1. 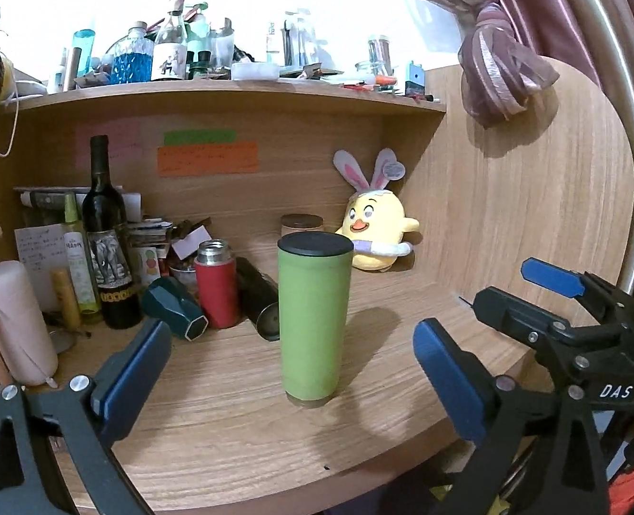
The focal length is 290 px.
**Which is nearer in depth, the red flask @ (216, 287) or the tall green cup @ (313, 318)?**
tall green cup

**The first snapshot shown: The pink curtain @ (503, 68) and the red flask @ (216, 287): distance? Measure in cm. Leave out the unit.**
51.1

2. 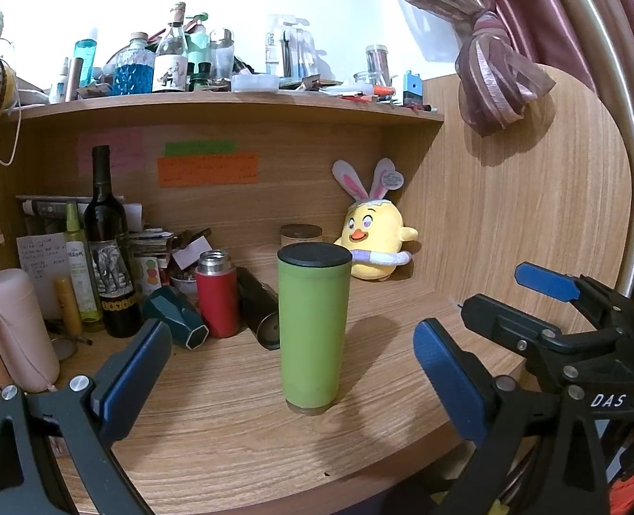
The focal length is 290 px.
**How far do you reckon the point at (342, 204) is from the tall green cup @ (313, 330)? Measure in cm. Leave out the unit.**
51.0

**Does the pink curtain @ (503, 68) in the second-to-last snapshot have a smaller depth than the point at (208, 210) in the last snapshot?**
Yes.

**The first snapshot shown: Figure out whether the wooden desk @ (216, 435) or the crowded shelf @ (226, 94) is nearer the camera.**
wooden desk

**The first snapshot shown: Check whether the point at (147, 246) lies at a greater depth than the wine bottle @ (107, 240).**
Yes.

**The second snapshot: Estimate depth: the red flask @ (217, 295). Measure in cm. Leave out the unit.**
39.9

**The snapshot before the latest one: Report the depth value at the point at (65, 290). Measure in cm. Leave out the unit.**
33.2

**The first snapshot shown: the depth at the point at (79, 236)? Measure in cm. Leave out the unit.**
33.3

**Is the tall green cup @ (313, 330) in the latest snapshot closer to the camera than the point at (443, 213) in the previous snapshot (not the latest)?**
Yes.

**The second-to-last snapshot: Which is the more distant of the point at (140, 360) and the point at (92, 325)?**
point at (92, 325)

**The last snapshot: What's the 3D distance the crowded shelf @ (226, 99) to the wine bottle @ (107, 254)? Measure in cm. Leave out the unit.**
27.5

